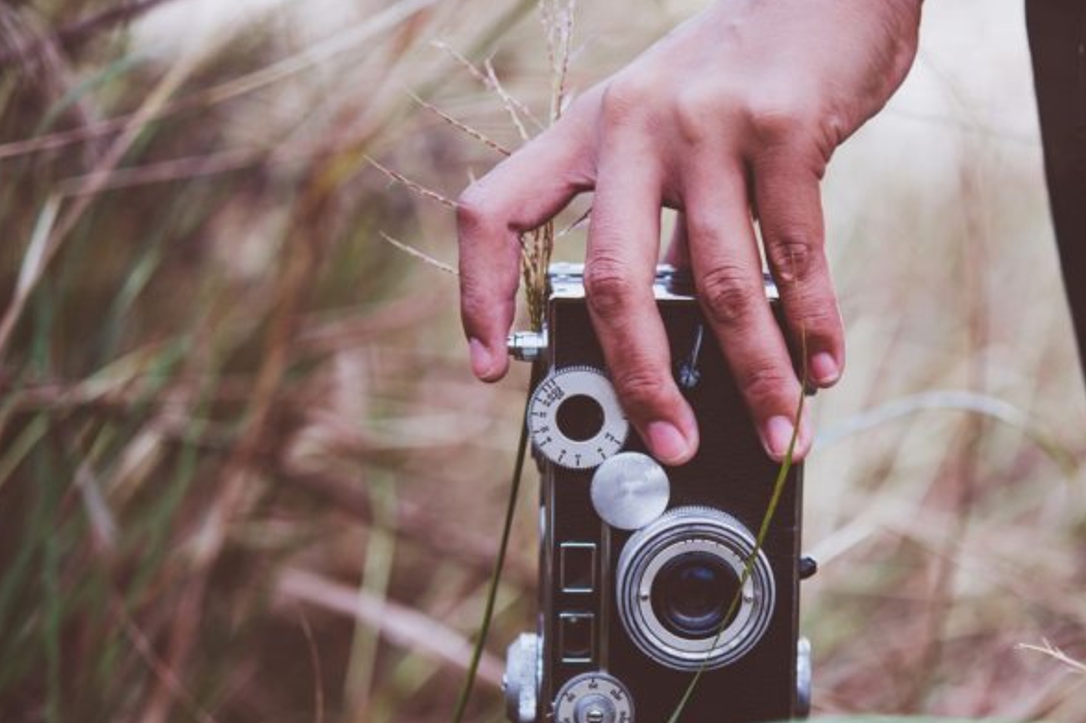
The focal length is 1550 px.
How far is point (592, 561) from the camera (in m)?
0.406
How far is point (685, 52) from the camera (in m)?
0.331
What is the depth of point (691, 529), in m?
0.393
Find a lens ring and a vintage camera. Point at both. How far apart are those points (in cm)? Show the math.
Lens ring: pixel (670, 563), depth ≈ 39.7 cm
Vintage camera: pixel (655, 561), depth ≈ 39.6 cm
Offset across the image ≈ 0.4 cm
Depth offset = 39.7 - 39.6 = 0.1 cm
Total distance = √(offset across the image² + depth offset²) = √(0.4² + 0.1²) = 0.4 cm
